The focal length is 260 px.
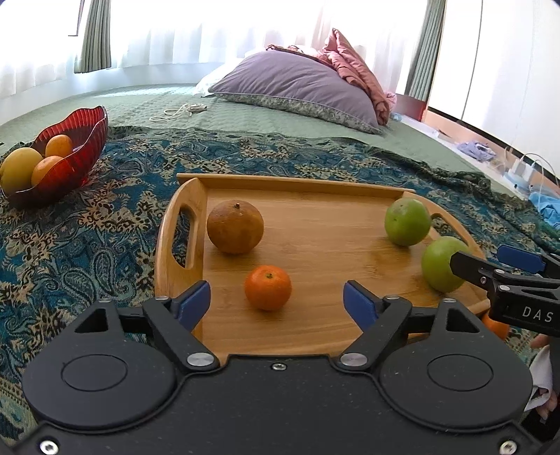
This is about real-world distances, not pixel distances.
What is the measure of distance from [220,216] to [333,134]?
0.614m

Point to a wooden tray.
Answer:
[315,326]

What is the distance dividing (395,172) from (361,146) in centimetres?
15.0

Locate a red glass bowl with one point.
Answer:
(81, 154)

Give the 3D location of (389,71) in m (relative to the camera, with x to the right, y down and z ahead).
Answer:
(0.766, -1.032, 1.476)

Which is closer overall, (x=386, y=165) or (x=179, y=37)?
(x=386, y=165)

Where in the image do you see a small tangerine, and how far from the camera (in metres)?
(268, 287), 0.182 metres

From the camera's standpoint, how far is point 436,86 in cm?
135.9

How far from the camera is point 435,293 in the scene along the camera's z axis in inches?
9.09

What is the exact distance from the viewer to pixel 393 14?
1247mm

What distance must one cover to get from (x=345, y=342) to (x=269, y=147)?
42.7cm

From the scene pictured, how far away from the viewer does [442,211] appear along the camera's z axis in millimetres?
326

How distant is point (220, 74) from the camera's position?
3.207 ft

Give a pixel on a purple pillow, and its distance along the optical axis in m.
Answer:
[298, 88], 0.875 m

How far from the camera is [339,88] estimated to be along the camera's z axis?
88.2 cm

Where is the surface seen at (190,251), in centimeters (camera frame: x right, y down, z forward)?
(-7.8, 2.7, 22.3)

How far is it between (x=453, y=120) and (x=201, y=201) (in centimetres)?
163.4

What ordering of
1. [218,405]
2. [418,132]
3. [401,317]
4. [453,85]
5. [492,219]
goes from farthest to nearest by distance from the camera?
[453,85] > [418,132] > [492,219] > [401,317] > [218,405]

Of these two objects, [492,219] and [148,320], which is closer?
[148,320]

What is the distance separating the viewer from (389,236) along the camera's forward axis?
28.5 cm

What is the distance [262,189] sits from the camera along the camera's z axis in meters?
0.345
